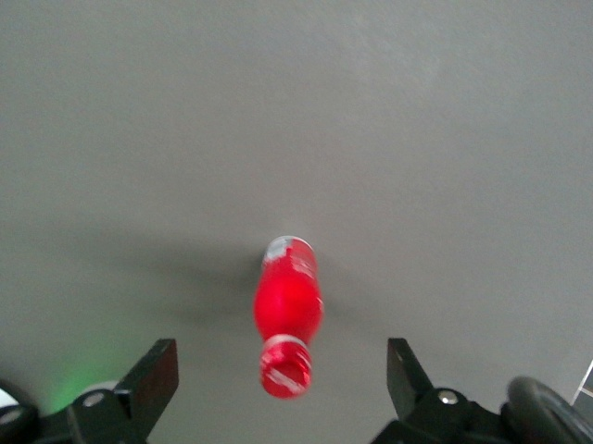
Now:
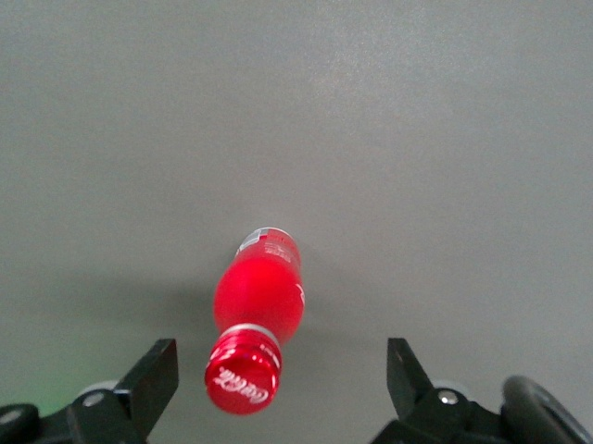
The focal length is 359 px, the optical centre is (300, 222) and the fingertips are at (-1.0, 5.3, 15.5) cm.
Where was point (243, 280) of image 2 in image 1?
[278, 296]
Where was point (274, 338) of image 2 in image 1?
[305, 345]
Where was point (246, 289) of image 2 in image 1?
[282, 304]
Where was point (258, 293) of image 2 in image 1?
[290, 309]
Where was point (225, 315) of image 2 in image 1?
[266, 326]
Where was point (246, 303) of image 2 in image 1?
[283, 318]
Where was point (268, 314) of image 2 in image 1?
[299, 326]
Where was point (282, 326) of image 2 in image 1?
[307, 331]
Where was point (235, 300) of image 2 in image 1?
[274, 314]
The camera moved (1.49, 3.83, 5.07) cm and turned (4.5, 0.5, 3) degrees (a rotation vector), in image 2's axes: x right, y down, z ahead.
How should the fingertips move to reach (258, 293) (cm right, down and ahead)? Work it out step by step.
Match in image 1: (290, 309)
Lens distortion: small
With the camera's turn undone = (290, 309) rotated by (-4.5, -0.5, -3) degrees = (292, 340)
Shift in y = 340 - 293 = 47 px
Pixels from centre = 340 - 222 = 118 px
Depth = (focal length × move down - pixels from centre × move ahead) / shift = (359 × 3.83 - 118 × 5.07) / 47 = (1374.97 - 598.26) / 47 = 776.71 / 47 = 16.5 cm
Right of the camera = (x - centre x) × depth / focal length = (258 - 300) × 16.5 / 359 = -1.9 cm
Down from the camera = (y - centre y) × depth / focal length = (293 - 222) × 16.5 / 359 = 3.3 cm
From the fingertips = (right, down, depth) - fingertips = (-1.9, 3.3, 16.5) - (-1.0, 5.3, 15.5) = (-0.9, -2.0, 1.0) cm
Would the fingertips close on that exact spot? no
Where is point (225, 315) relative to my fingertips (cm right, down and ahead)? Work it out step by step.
Match in image 1: (266, 326)
Lens distortion: small
With the camera's turn undone = (266, 326) rotated by (-4.5, -0.5, -3) degrees = (268, 359)
Shift in y = 359 - 315 = 44 px
Pixels from centre = 359 - 222 = 137 px
Depth = (focal length × move down - pixels from centre × move ahead) / shift = (359 × 3.83 - 137 × 5.07) / 44 = (1374.97 - 694.59) / 44 = 680.38 / 44 = 15.5 cm
Right of the camera = (x - centre x) × depth / focal length = (225 - 300) × 15.5 / 359 = -3.2 cm
Down from the camera = (y - centre y) × depth / focal length = (315 - 222) × 15.5 / 359 = 4.0 cm
From the fingertips = (right, down, depth) - fingertips = (-3.2, 4.0, 15.5) - (-1.0, 5.3, 15.5) = (-2.2, -1.3, 0.0) cm
Would the fingertips close on that exact spot? maybe
